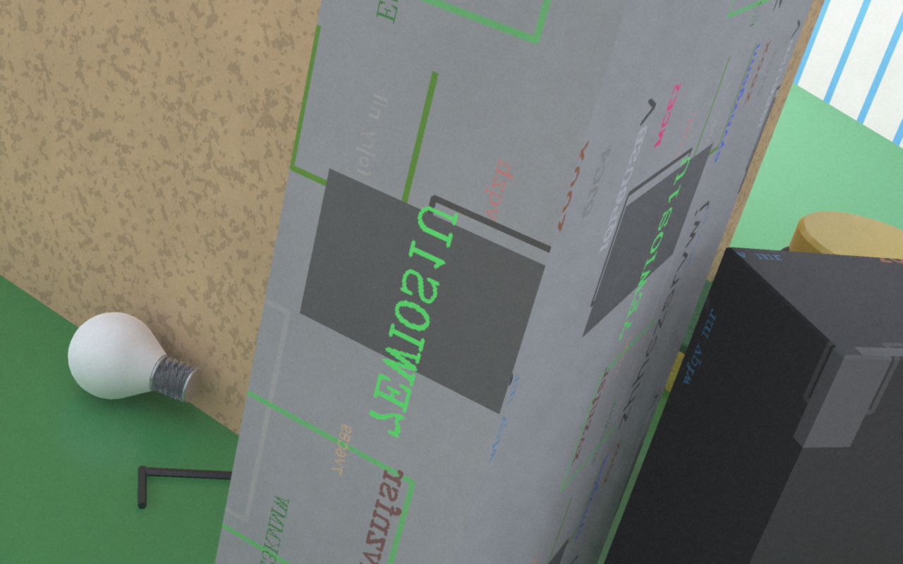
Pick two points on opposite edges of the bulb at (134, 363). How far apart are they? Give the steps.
Real size ≈ 3.3 cm
Endpoints: (133, 394), (136, 318)
Size in pixels = √((136 − 133)² + (394 − 318)²) = 76 px
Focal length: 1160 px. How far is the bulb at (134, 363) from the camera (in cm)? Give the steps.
Depth = focal length × real size ÷ size in pixels = 1160 × 3.3 ÷ 76 = 50.4 cm
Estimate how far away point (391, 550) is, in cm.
26.6
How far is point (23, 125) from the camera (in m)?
0.547
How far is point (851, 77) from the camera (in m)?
1.288
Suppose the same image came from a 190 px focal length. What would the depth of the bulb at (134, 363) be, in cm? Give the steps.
Depth = focal length × real size ÷ size in pixels = 190 × 3.3 ÷ 76 = 8.2 cm
